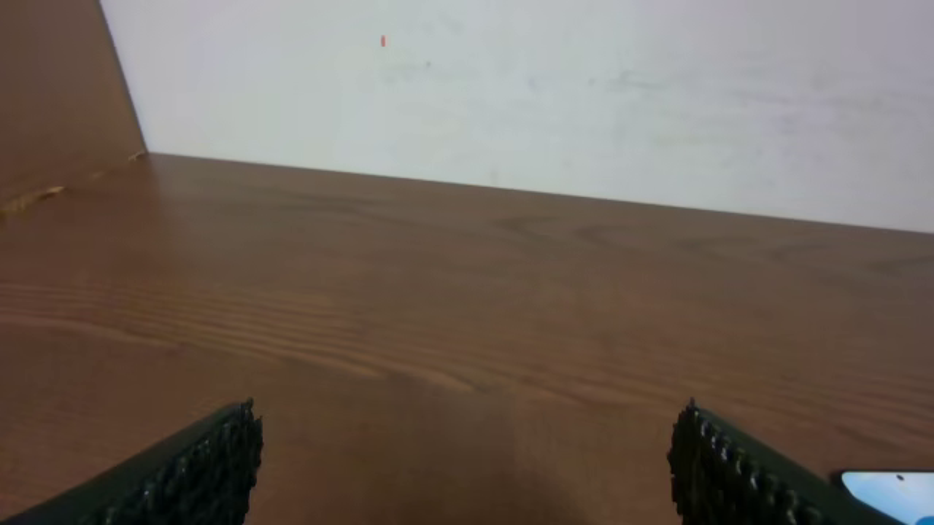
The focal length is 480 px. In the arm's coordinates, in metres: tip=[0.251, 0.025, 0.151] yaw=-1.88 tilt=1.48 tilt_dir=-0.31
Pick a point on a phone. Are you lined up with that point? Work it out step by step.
Phone: at (896, 493)
Going straight down, the gripper lands: below the image
Offset right in the image ~ 0.247 m
Offset up in the image ~ 0.092 m
Image right, in the arm's axes = (cos(yaw), sin(yaw)) = (cos(-1.88), sin(-1.88)) = (-0.304, -0.953)
Image up, in the arm's axes = (-sin(yaw), cos(yaw)) = (0.953, -0.304)
Move = offset right * image right + offset up * image up = 0.247 * (-0.304, -0.953) + 0.092 * (0.953, -0.304) = (0.013, -0.263) m
Goal = tip + move = (0.251, 0.025) + (0.013, -0.263) = (0.264, -0.238) m
Length of the move = sqrt(0.013**2 + (-0.263)**2) = 0.263 m
Lined up (within 0.02 m)? 0.263 >= 0.02, so no
